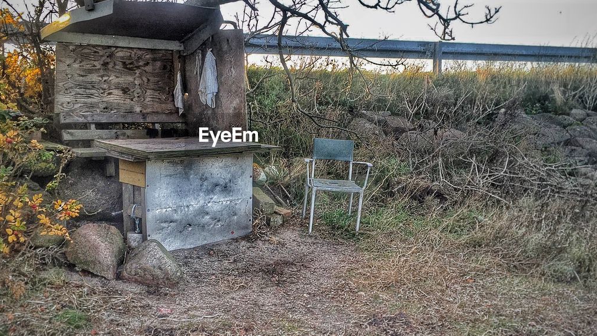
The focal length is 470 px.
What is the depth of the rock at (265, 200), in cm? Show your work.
Opposite edges: (252, 190), (274, 212)
True size ≈ 38.0 cm
Size in pixels = √((274 - 252)² + (212 - 190)²) = 31 px
Depth = focal length × true size / size in pixels = 470 × 38.0 / 31 = 576.1 cm
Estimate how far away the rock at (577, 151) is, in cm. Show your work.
Opposite edges: (564, 151), (587, 153)
True size ≈ 32.7 cm
Size in pixels = √((587 - 564)² + (153 - 151)²) = 23 px
Depth = focal length × true size / size in pixels = 470 × 32.7 / 23 = 668.2 cm
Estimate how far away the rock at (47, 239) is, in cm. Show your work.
Opposite edges: (31, 235), (62, 243)
True size ≈ 28.1 cm
Size in pixels = √((62 - 31)² + (243 - 235)²) = 32 px
Depth = focal length × true size / size in pixels = 470 × 28.1 / 32 = 412.7 cm
